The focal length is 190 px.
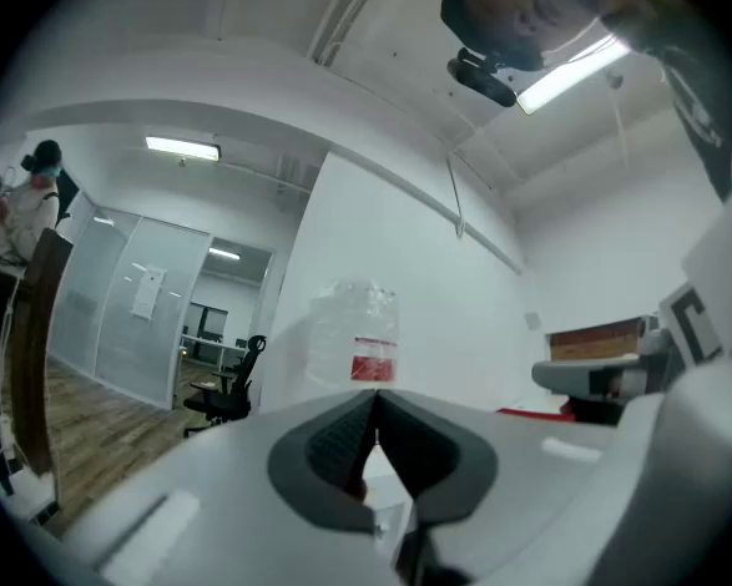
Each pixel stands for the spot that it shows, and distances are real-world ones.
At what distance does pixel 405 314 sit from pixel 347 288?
0.48m

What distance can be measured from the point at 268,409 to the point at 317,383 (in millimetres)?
269

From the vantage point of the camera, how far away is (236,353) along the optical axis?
14.060 feet

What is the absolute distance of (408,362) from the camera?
812 mm

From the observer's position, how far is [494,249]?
1541 mm

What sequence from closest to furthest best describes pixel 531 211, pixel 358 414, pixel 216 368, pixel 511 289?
pixel 358 414 → pixel 511 289 → pixel 531 211 → pixel 216 368

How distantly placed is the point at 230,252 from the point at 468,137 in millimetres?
4664

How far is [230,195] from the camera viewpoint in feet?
7.63

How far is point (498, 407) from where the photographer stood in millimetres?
1119

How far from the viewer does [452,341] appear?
3.243ft

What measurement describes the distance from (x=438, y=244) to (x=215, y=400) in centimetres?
222.7

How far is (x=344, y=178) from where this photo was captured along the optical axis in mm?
886

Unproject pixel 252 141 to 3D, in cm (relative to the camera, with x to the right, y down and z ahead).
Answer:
(-65.0, -86.9, 80.9)

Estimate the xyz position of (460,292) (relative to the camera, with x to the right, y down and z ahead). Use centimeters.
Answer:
(60.9, -0.5, 113.0)

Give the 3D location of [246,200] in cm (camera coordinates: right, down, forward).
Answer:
(-184.5, -143.8, 245.3)

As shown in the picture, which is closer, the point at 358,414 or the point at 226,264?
the point at 358,414

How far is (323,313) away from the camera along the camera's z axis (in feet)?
1.52

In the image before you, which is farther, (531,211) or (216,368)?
(216,368)

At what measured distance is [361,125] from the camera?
1.00m

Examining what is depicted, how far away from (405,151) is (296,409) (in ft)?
5.15

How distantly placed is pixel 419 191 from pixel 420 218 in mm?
197

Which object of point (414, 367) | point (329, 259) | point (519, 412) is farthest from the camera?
point (519, 412)

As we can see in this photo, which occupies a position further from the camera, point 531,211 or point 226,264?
point 226,264
